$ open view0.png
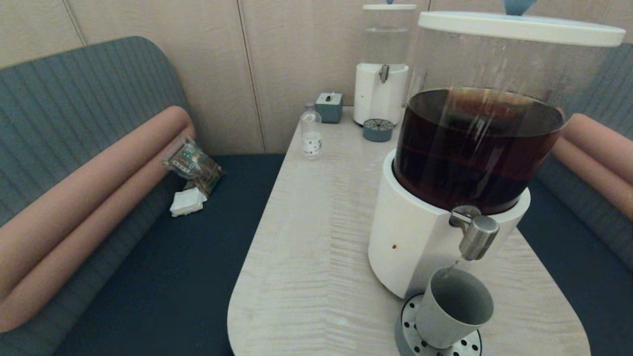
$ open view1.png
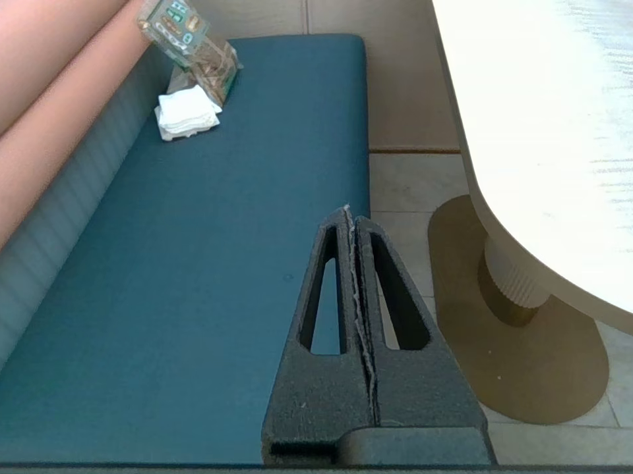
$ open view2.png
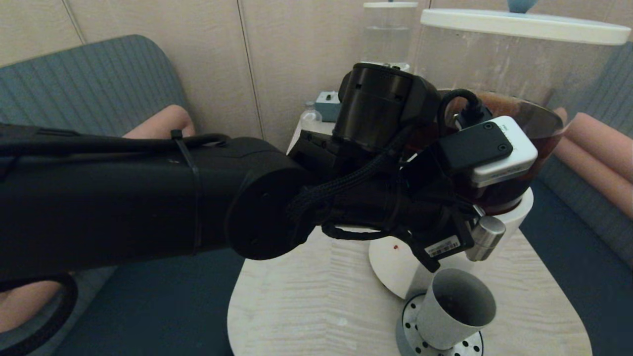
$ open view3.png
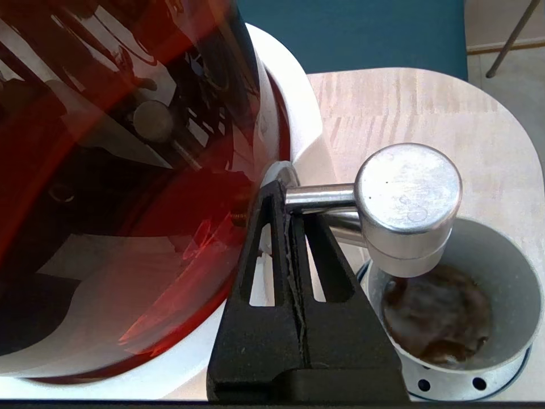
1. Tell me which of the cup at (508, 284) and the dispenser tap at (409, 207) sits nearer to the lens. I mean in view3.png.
The dispenser tap.
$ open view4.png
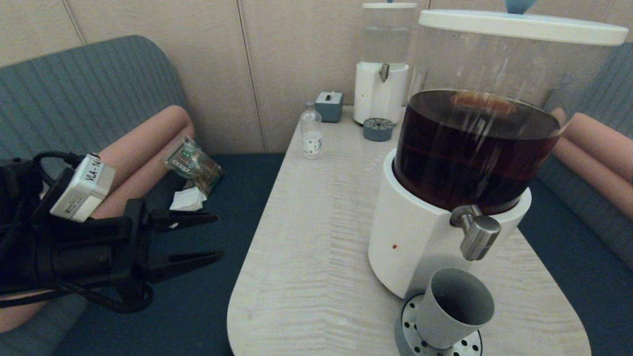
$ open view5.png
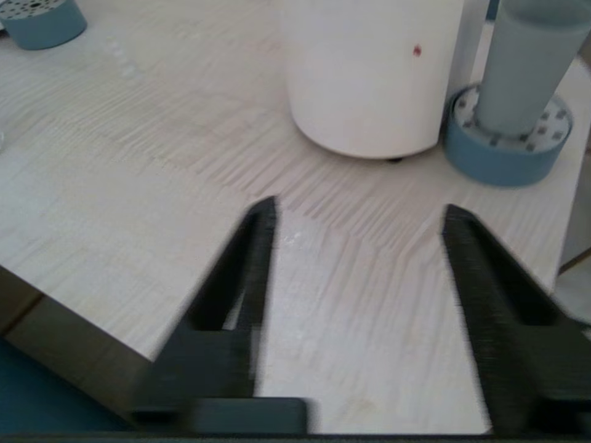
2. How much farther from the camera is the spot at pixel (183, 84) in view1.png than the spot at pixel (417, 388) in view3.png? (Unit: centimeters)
76.8 cm.
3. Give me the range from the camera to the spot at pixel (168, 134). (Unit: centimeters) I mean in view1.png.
92.2 cm.
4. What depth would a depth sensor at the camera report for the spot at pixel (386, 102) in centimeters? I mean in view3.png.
40.8 cm.
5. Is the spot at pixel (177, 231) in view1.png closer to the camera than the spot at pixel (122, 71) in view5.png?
No.
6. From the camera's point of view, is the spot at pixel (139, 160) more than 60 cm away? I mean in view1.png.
Yes.
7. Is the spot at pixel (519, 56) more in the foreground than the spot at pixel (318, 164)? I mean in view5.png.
Yes.
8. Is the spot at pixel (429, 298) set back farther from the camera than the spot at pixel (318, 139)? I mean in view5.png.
No.
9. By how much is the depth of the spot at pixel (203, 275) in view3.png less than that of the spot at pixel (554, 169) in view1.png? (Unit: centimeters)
25.3 cm.
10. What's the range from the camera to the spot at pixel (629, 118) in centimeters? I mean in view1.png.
42.0 cm.
